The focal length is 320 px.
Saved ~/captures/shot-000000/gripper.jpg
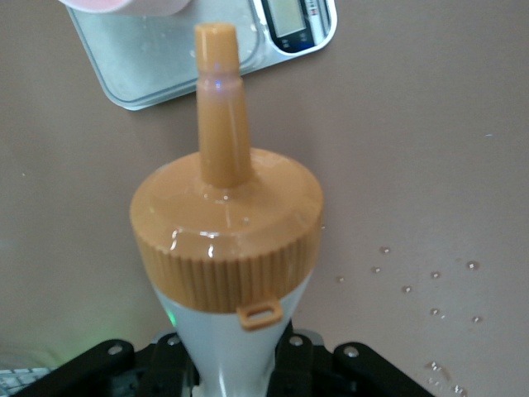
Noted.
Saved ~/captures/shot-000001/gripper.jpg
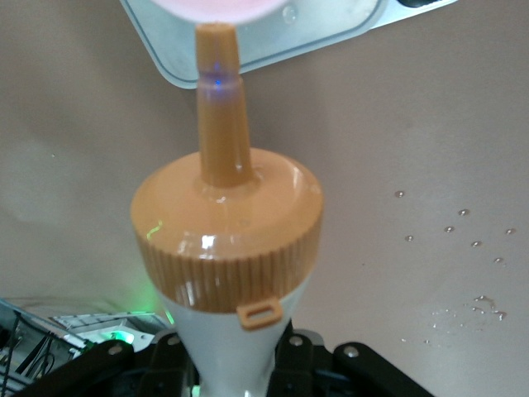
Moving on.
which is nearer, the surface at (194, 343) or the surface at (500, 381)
surface at (194, 343)
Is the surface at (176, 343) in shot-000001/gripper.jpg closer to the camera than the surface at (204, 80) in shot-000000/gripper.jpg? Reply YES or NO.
NO
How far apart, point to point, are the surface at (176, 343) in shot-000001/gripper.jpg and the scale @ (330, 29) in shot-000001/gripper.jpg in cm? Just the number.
18.4
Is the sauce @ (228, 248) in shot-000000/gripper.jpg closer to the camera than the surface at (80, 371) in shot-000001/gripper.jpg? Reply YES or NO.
YES
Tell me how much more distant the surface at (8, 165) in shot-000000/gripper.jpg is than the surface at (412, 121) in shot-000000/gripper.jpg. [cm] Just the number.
9.2
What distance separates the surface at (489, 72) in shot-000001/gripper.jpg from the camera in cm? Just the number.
22.8
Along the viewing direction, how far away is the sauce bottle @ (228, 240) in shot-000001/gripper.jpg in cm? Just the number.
6.9
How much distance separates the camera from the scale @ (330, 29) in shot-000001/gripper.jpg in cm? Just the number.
18.8
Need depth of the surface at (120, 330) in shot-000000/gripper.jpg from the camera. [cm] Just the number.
45.2
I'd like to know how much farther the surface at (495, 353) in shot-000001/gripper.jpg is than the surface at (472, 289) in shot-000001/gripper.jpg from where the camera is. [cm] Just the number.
11.0
